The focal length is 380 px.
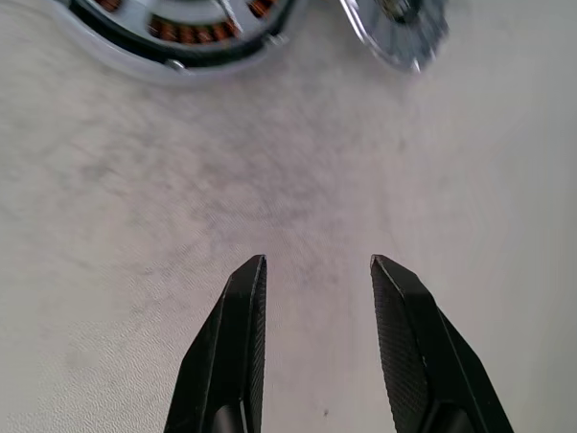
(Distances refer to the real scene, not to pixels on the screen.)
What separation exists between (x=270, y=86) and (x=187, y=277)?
96 millimetres

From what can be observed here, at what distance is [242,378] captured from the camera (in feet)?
0.214

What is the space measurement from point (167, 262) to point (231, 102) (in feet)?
0.248

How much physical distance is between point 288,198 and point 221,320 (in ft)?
0.391

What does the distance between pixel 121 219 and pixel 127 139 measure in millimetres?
32

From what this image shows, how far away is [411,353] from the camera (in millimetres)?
73

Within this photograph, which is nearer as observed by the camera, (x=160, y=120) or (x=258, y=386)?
(x=258, y=386)

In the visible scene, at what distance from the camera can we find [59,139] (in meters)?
0.135

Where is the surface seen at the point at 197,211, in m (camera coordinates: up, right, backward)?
(0.002, -0.040, -0.167)

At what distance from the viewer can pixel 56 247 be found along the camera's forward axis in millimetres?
139

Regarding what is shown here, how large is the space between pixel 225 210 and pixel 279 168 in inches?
1.35

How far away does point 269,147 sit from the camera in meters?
0.183

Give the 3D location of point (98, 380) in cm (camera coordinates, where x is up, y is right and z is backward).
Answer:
(-6.7, -7.7, -15.2)

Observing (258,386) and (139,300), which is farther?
(139,300)

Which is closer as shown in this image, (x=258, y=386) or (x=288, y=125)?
(x=258, y=386)

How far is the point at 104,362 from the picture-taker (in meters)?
0.152

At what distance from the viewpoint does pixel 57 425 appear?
0.476ft

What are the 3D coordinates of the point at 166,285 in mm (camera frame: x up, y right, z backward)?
(-30, -53, -162)

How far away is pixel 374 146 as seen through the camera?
21.6 centimetres

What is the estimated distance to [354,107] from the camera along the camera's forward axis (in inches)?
8.10

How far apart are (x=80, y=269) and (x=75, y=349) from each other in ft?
0.104
